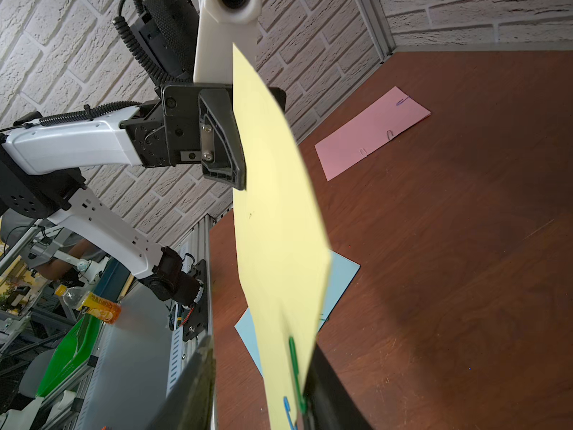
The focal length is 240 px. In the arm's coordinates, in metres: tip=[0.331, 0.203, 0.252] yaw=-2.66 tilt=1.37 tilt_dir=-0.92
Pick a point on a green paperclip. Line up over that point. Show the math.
Green paperclip: at (295, 369)
Going straight down, the gripper lands: below the image
Error right in the image ≈ 0.021 m
Error up in the image ≈ -0.012 m (measured in the arm's xy plane; from this camera angle, the point appears above the landing spot)
Image right, in the arm's axes = (cos(yaw), sin(yaw)) = (cos(-2.66), sin(-2.66)) = (-0.886, -0.463)
Image up, in the arm's axes = (-sin(yaw), cos(yaw)) = (0.463, -0.886)
Move = error right * image right + error up * image up = 0.021 * (-0.886, -0.463) + (-0.012) * (0.463, -0.886) = (-0.024, 0.001) m
New position = tip + move = (0.331, 0.203) + (-0.024, 0.001) = (0.307, 0.204) m
Distance to move = sqrt((-0.024)^2 + 0.001^2) = 0.024 m
Lined up to begin with (within 0.02 m)? 0.024 >= 0.02, so no
